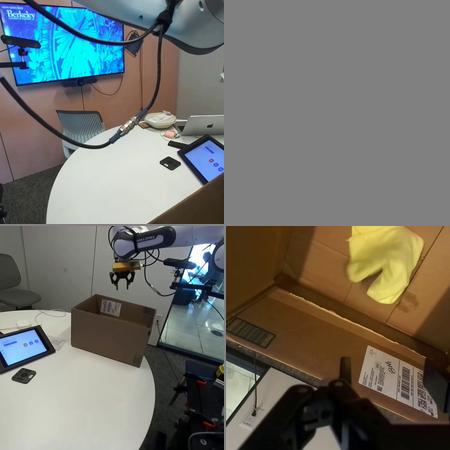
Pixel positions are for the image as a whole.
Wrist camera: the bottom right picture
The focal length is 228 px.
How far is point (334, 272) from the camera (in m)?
0.538
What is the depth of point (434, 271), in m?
0.491
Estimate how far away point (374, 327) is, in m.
0.562
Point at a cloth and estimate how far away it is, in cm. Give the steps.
Pixel: (392, 254)
Opposite edges: (349, 246), (411, 272)
Apparent size = √((411 - 349)² + (272 - 246)²) = 67 px
True size ≈ 14.4 cm
Depth = focal length · true size / apparent size = 228 · 14.4 / 67 = 49.0 cm
